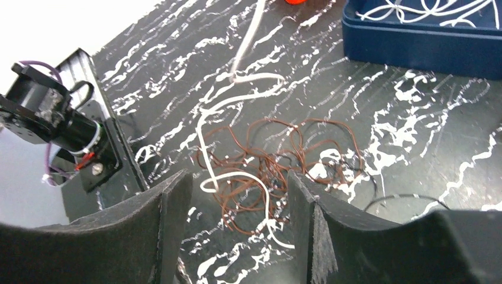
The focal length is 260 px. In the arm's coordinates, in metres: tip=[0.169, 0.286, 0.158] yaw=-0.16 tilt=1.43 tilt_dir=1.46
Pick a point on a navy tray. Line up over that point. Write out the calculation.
Navy tray: pixel (459, 50)
Where the gripper would land: (292, 229)
Gap right in the picture ~ 0.192 m
Gap up in the picture ~ 0.145 m
Picture right, in the arm's axes = (cos(yaw), sin(yaw)) = (cos(-0.16), sin(-0.16)) = (0.987, -0.159)
Picture up, in the arm's axes = (-sin(yaw), cos(yaw)) = (0.159, 0.987)
Move = gap right * picture right + gap up * picture up = 0.192 * (0.987, -0.159) + 0.145 * (0.159, 0.987) = (0.213, 0.113) m
Target = tip + move = (0.169, 0.286) + (0.213, 0.113) = (0.382, 0.399) m
Distance to move = sqrt(0.213**2 + 0.113**2) = 0.241 m
Lined up already (within 0.02 m)? 0.241 >= 0.02, so no
